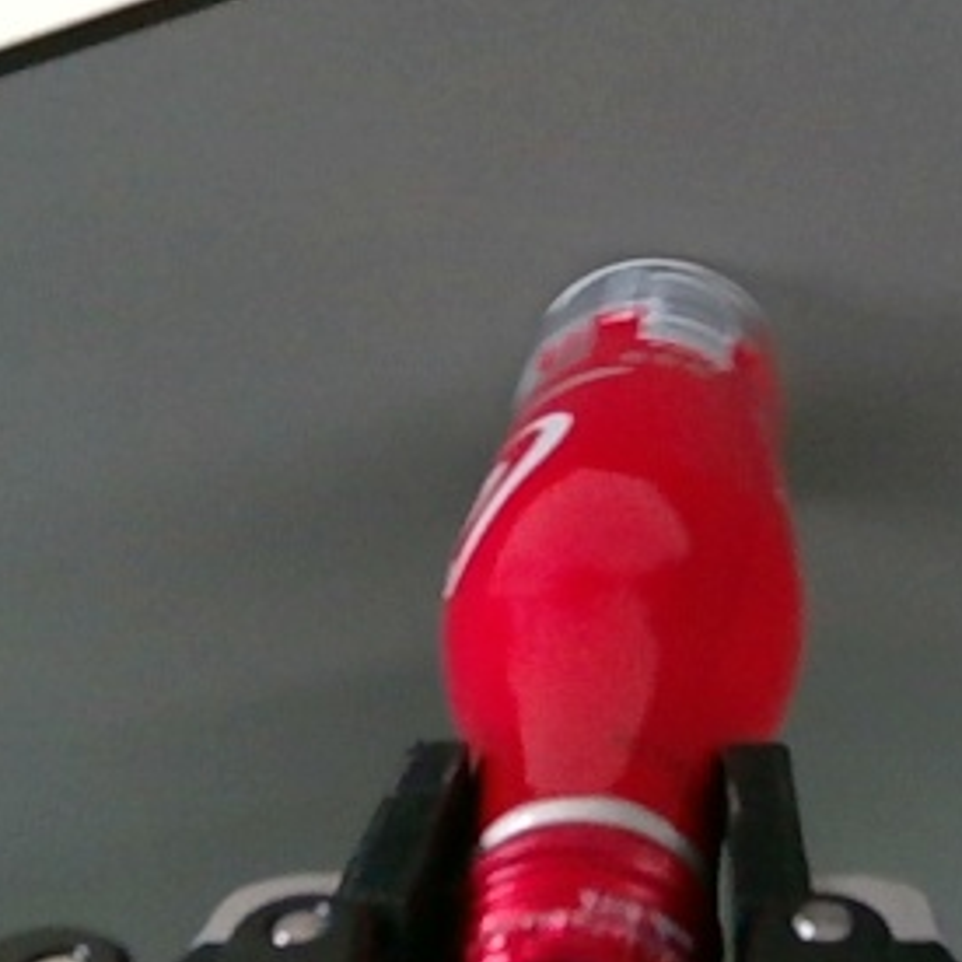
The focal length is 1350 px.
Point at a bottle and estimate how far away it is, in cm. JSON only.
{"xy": [610, 603], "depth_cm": 15.8}
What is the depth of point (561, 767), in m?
0.138
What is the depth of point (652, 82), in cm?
27.0
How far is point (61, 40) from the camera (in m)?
0.280
